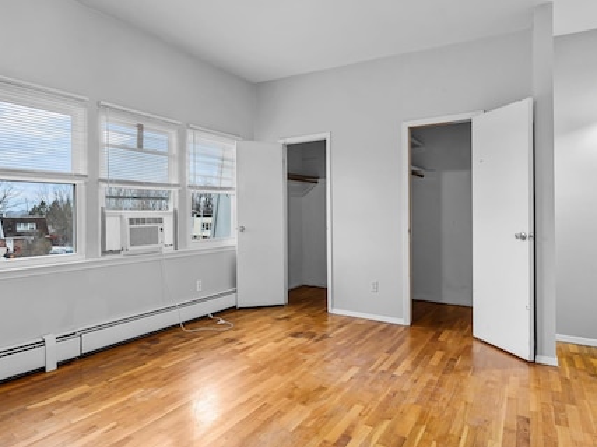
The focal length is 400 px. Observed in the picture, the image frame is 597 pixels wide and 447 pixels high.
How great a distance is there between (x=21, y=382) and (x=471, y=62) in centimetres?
477

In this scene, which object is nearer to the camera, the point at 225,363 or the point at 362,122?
the point at 225,363

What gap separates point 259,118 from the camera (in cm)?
535

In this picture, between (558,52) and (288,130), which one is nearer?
(558,52)

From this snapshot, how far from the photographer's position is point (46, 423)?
2.14 m

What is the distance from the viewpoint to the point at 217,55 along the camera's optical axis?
434 cm

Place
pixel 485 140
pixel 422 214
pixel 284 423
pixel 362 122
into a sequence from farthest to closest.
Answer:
pixel 422 214, pixel 362 122, pixel 485 140, pixel 284 423

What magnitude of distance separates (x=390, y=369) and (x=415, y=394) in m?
0.43

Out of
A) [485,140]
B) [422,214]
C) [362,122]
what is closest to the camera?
[485,140]

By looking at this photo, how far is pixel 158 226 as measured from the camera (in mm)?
3857

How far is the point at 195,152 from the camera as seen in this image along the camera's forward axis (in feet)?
14.5

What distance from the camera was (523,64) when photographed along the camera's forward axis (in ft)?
13.0

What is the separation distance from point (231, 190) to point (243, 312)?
1.50m

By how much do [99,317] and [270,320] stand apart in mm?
1808

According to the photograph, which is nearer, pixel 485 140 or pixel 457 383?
pixel 457 383

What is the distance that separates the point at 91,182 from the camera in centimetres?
324

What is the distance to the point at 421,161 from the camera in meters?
5.72

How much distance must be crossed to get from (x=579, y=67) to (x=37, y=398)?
512 cm

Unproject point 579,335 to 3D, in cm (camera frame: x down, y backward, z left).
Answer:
(103, -400, -254)

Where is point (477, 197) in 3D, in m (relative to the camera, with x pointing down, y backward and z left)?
(-0.25, -4.00, -1.66)

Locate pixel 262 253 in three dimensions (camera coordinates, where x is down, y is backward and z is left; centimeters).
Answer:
(37, -504, 48)

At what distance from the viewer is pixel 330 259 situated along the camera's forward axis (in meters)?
4.89

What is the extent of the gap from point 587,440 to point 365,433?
1.14 meters
